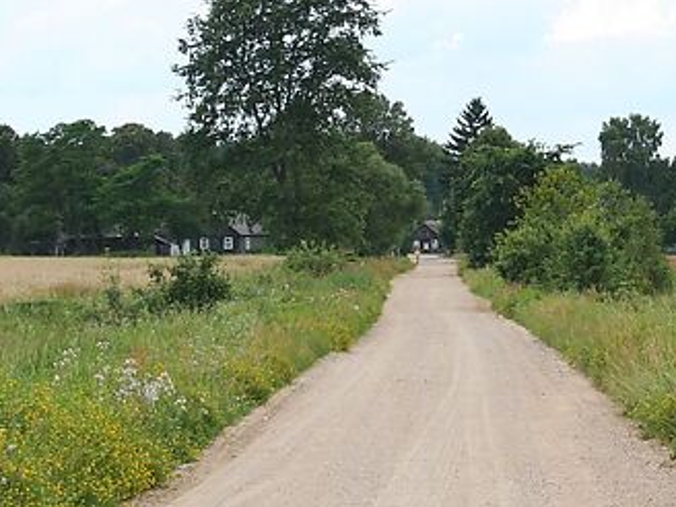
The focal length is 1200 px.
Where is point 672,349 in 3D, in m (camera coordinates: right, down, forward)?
(4.80, 1.38, 16.93)

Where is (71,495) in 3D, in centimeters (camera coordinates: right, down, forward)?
(-227, 206, 1051)

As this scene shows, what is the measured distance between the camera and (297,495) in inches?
447

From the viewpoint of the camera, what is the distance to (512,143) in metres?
63.6

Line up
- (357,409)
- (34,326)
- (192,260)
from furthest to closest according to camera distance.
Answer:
1. (192,260)
2. (34,326)
3. (357,409)

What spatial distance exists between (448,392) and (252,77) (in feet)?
129

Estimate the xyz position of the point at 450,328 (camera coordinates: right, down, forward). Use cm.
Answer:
(325, 217, 3451)

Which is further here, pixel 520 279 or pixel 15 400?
pixel 520 279

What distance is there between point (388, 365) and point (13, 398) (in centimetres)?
1273

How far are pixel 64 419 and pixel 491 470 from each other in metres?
4.34

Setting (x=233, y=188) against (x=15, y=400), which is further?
(x=233, y=188)

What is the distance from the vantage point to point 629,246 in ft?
120

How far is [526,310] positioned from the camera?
36.0 meters

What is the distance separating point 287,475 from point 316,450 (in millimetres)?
1564

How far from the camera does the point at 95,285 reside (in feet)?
146

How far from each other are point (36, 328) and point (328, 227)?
37432 mm

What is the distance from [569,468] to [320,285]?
30180 millimetres

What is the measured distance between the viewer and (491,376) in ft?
72.4

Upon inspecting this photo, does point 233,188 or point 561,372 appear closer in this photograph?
point 561,372

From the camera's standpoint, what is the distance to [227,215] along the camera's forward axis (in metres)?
59.7

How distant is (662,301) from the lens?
2649 cm

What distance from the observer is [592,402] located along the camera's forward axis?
18201 mm

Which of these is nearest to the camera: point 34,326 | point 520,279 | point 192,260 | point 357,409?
point 357,409
